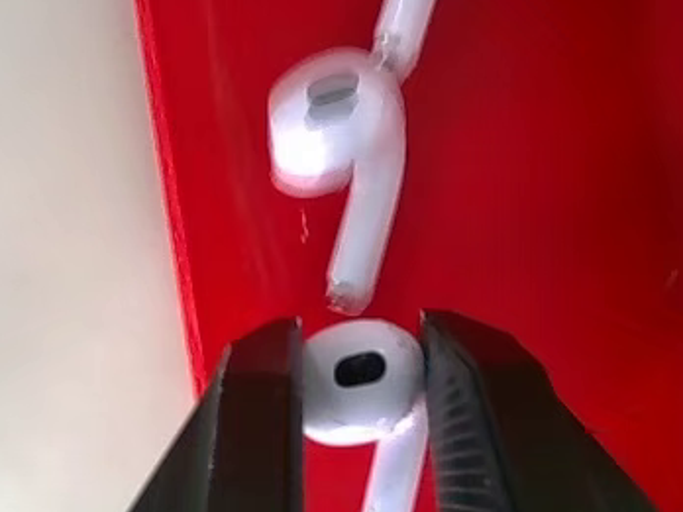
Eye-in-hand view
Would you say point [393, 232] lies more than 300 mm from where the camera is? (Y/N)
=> N
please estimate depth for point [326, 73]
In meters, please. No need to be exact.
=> 0.11 m
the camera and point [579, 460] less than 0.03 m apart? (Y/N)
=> N
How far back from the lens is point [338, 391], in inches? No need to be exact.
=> 4 in
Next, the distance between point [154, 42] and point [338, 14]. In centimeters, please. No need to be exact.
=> 3 cm
